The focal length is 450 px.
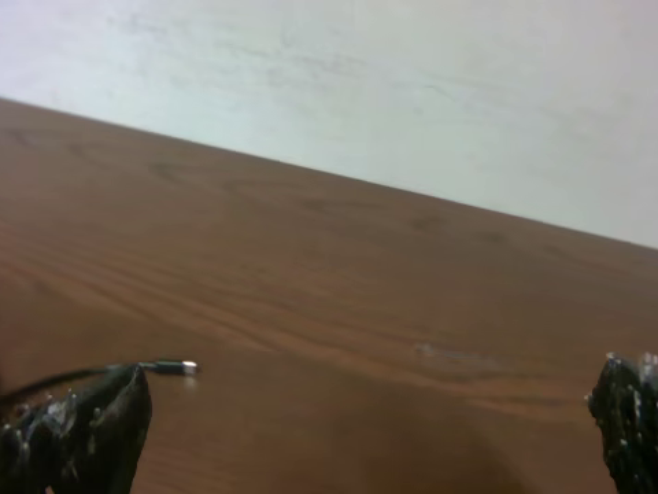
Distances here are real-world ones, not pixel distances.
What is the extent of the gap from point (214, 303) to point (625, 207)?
1.717 ft

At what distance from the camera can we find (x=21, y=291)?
1.166ft

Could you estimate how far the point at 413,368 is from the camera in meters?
0.33

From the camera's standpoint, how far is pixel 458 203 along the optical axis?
1.933 ft

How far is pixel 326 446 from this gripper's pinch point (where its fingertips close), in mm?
198

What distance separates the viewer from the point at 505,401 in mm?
314

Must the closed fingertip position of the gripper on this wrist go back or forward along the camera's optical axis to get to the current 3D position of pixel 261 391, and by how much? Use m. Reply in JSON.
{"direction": "forward", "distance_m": 0.206}

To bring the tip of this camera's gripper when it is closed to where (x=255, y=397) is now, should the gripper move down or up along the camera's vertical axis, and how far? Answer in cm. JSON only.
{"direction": "down", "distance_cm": 6.4}

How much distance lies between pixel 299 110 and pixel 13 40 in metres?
0.41

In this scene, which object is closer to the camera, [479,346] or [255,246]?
[479,346]

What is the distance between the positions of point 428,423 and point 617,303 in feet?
0.91

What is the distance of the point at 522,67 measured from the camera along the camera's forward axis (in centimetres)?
50.2

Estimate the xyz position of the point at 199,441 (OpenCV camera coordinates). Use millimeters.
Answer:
(-76, 114, 267)

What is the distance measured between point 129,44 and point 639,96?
0.64m

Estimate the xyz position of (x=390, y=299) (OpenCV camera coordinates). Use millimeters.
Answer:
(55, 47, 398)

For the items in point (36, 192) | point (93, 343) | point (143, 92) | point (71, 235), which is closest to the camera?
point (93, 343)

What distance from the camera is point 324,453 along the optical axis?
0.877 feet

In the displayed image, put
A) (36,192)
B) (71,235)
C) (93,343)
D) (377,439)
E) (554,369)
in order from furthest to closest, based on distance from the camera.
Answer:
(36,192) > (71,235) > (554,369) > (93,343) > (377,439)

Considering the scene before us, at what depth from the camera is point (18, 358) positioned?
303 millimetres

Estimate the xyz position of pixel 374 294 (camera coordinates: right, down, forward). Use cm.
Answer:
(4.2, 4.3, 40.3)

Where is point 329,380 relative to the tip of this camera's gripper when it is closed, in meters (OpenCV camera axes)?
(-0.006, 0.059, 0.219)

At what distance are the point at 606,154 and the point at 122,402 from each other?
0.60 meters

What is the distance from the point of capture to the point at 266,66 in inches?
22.50

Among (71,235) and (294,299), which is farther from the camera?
(71,235)

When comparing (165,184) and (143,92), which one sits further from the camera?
(143,92)

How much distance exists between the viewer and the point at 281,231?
47.4cm
